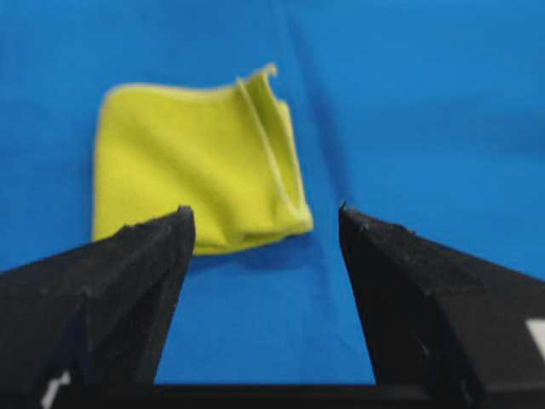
The surface at (509, 48) sits 46.2 cm from the camera.
The surface at (146, 191) is at a depth of 37.6 cm.
Out of the surface at (228, 219) and the surface at (352, 71), closest to the camera is the surface at (228, 219).
Of the surface at (381, 32) and the surface at (532, 142), the one farther from the camera is the surface at (381, 32).
